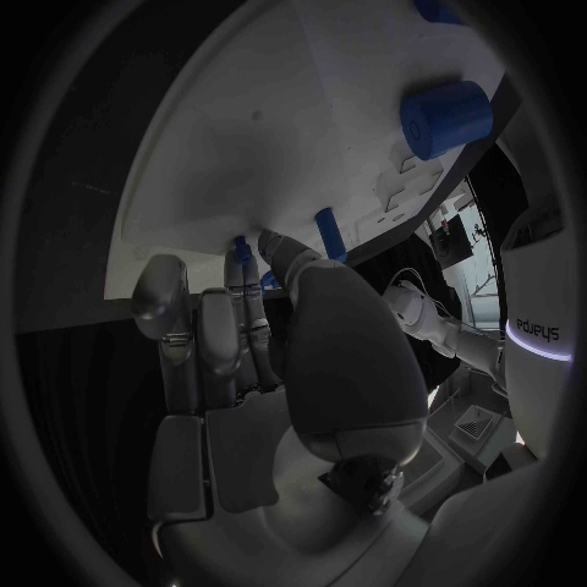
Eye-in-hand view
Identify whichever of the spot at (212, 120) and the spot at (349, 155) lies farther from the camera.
the spot at (349, 155)
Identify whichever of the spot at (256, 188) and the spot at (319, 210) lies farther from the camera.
the spot at (319, 210)
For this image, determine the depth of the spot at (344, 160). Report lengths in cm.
9.5 cm
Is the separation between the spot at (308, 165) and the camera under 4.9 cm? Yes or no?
no
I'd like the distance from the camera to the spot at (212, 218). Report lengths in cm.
9.4 cm
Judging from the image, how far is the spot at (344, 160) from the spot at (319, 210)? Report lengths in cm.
5.1 cm
